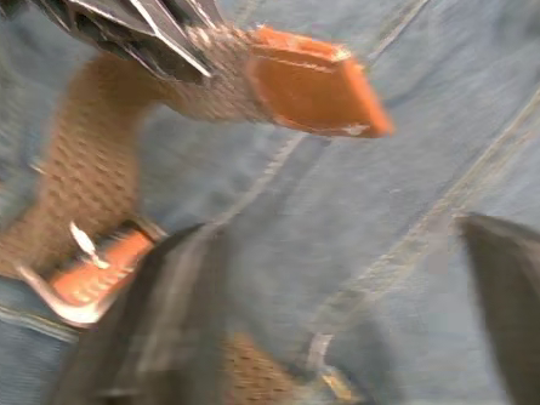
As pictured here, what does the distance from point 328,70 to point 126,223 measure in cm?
10.6

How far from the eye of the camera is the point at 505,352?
8.2cm

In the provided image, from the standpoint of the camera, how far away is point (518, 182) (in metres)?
0.200

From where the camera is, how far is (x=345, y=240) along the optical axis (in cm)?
19.3

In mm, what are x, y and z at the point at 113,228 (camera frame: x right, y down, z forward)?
(-56, 9, 177)

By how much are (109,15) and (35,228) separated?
0.081 metres

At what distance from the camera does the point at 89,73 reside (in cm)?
17.1

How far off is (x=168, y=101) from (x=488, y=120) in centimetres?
14.6

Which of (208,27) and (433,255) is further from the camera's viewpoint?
(433,255)

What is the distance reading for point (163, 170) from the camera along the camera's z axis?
214 millimetres

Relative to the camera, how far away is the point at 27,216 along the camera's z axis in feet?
0.640

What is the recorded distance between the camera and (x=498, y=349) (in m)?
0.086

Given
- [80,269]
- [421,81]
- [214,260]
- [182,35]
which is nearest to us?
[214,260]

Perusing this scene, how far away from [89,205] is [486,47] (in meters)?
0.201

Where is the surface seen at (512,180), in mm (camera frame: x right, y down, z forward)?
(107, -10, 201)

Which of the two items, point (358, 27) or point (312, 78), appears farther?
point (358, 27)

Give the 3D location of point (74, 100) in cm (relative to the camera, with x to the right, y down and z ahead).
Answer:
(-6.7, -3.5, 17.0)

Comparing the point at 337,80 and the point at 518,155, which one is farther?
the point at 518,155

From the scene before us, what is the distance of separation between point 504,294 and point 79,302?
130mm

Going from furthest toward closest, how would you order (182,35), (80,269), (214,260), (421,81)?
(421,81)
(80,269)
(182,35)
(214,260)

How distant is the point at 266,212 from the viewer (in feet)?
0.659

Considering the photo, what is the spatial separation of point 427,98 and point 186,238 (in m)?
0.176

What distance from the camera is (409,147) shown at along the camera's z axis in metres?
0.213
